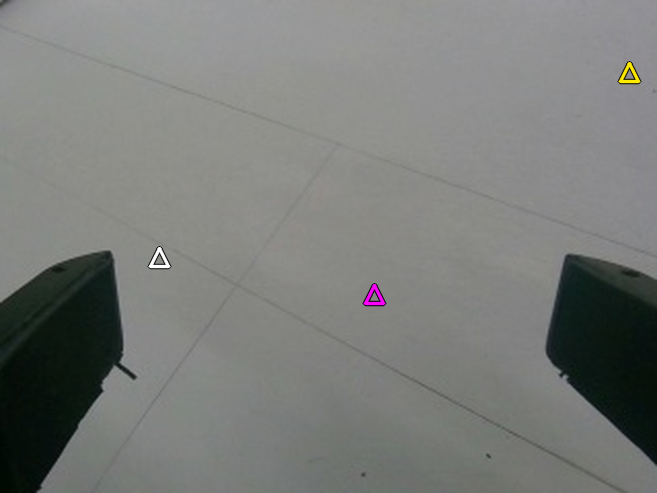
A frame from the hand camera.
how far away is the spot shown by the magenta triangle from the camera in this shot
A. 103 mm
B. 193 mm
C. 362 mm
B. 193 mm
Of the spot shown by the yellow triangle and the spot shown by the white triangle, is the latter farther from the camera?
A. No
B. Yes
A. No
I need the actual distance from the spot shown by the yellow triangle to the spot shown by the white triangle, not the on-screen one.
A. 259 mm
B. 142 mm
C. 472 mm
A. 259 mm
